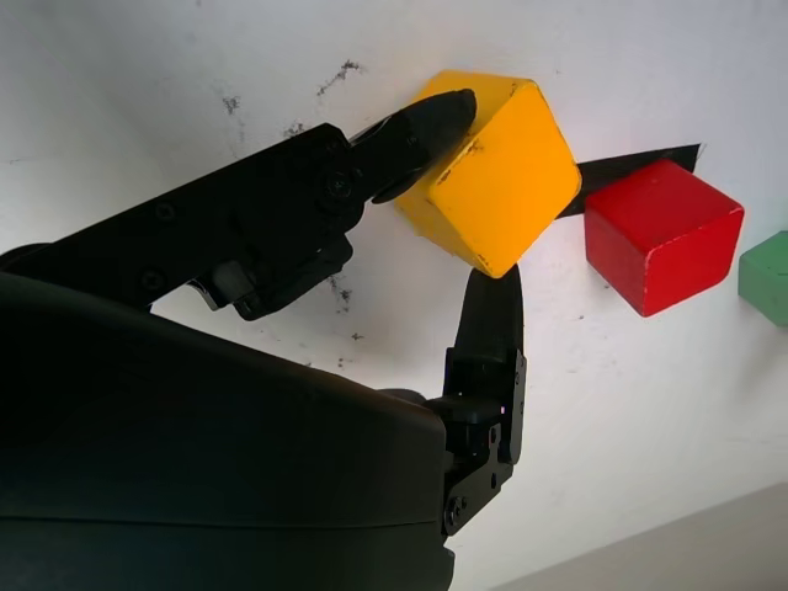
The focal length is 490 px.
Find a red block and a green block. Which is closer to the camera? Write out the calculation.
Red block: pixel (663, 228), depth ≈ 20.9 cm
Green block: pixel (765, 264), depth ≈ 29.1 cm
Depths: 20.9 < 29.1
Answer: red block
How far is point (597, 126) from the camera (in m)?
0.21
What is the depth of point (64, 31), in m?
0.14
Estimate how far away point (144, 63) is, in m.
0.15
